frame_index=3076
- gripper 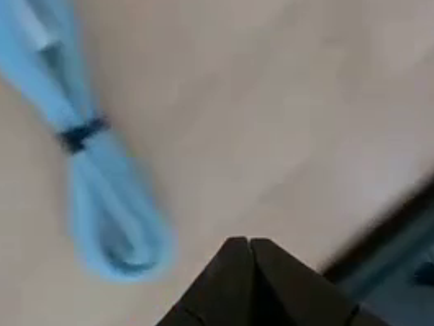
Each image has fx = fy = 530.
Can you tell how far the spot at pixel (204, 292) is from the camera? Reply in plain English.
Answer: Around 3.1 inches.
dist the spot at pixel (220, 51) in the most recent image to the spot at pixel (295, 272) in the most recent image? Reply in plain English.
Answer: That's roughly 4.0 inches.
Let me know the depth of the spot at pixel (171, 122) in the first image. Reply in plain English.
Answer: I'd estimate 6.9 inches.
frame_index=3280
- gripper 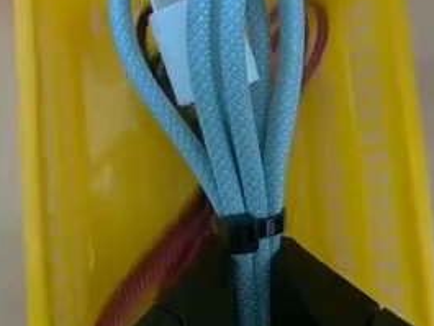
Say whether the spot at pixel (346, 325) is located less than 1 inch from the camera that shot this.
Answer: no
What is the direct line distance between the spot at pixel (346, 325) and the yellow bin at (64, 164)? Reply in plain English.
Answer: The distance is about 4.6 inches.
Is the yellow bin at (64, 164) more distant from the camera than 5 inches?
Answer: yes
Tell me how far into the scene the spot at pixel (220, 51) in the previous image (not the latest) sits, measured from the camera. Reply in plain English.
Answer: Close to 6.7 inches.
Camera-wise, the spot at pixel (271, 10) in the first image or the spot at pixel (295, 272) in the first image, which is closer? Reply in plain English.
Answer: The spot at pixel (295, 272) in the first image sits closer.
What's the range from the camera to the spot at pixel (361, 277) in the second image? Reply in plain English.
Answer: 7.2 inches or so.
